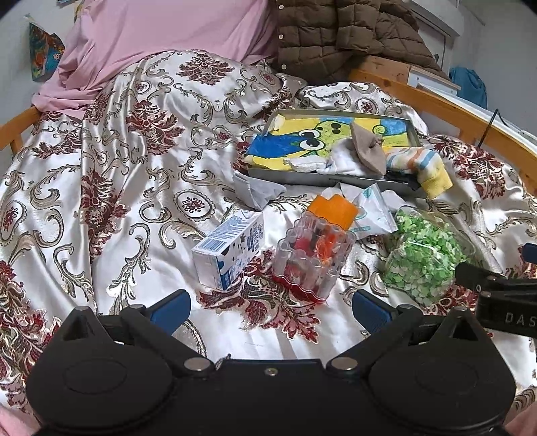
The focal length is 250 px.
<question>Which of the grey sock at pixel (254, 191) or the white sock at pixel (339, 161) would a right-to-left scan of the image pass over first?</question>
<answer>the white sock</answer>
<question>Which direction, left or right, in the image should the grey sock at pixel (254, 191) be carried to place it onto the white sock at pixel (339, 161)?</question>
<answer>right</answer>
<question>Pushing it toward the image centre, which direction does the tissue packet at pixel (373, 211) go: right or left?</question>
<answer>left</answer>
